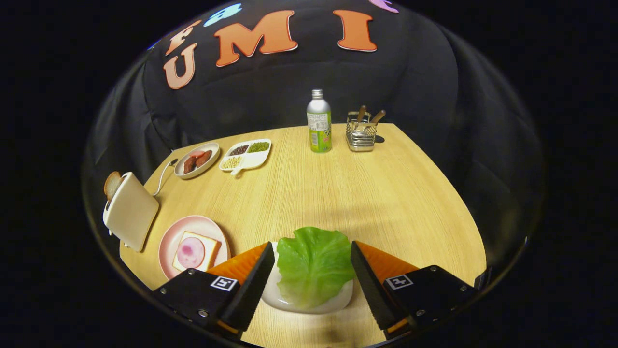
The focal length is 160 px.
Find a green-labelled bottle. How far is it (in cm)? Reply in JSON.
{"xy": [319, 122], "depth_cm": 36.8}
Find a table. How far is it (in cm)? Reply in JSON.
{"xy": [337, 193], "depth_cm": 31.8}
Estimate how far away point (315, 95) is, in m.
0.328
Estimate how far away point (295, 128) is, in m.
0.609
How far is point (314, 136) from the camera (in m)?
0.403
